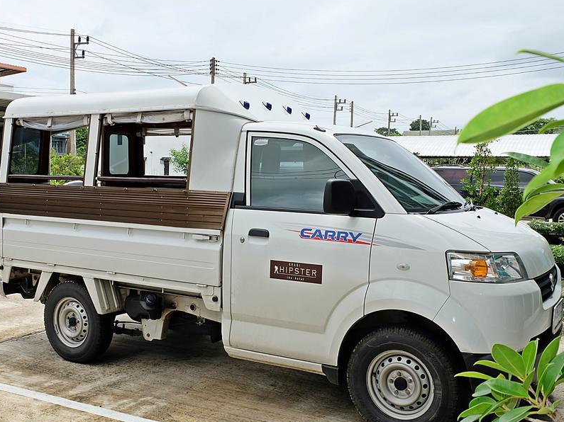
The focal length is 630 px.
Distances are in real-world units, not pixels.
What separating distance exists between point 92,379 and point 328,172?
279 cm

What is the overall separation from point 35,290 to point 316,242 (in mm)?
3277

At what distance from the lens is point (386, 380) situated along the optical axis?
4.40 meters

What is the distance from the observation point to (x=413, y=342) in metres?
4.24

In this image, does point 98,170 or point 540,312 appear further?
point 98,170

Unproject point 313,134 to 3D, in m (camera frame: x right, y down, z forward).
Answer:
(0.24, -0.59, 4.85)

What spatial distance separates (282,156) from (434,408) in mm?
2129

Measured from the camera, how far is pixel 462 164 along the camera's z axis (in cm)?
2063

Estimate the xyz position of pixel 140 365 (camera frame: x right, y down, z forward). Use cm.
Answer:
(-134, 147, 593)

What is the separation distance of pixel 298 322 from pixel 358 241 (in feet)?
2.51

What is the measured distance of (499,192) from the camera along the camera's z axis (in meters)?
13.2

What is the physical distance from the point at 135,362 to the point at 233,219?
2054 millimetres

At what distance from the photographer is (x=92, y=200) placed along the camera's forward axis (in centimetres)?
557

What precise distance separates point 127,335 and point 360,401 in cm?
314

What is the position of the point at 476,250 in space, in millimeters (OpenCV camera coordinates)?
(1257, 256, 4150)

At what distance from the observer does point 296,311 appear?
4.64 m

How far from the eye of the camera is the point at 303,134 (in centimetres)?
488

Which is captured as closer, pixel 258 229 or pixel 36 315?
pixel 258 229

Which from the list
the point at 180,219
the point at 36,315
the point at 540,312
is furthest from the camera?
the point at 36,315

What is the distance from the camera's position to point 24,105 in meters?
6.13

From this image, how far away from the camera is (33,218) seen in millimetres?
5976

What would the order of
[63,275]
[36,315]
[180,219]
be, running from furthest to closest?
[36,315]
[63,275]
[180,219]

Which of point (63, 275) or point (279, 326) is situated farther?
point (63, 275)
